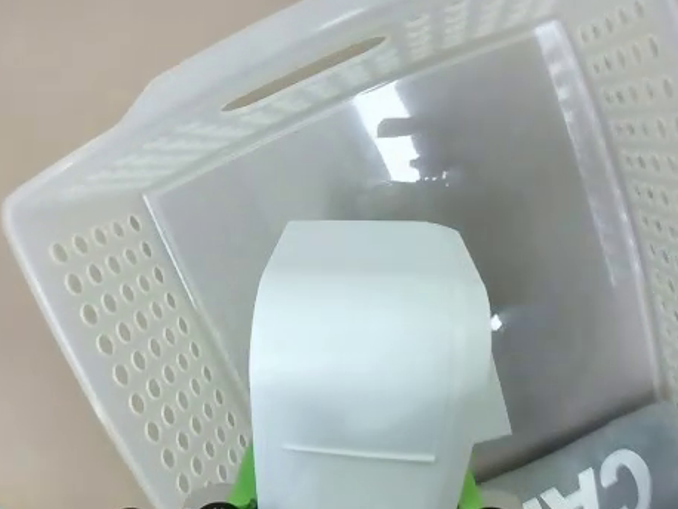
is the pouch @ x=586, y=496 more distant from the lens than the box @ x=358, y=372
Yes
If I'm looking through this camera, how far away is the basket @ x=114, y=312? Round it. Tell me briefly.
19 cm.
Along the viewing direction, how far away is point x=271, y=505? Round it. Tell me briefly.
It's roughly 10 cm from the lens.
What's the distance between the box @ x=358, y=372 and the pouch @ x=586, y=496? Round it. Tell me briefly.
approx 16 cm
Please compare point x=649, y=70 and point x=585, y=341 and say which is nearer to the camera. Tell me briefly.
Point x=649, y=70.
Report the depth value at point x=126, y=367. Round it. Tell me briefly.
Close to 18 cm.
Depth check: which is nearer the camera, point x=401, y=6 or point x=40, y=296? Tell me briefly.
Should be point x=401, y=6.
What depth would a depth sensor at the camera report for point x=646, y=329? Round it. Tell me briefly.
Depth: 21 cm.
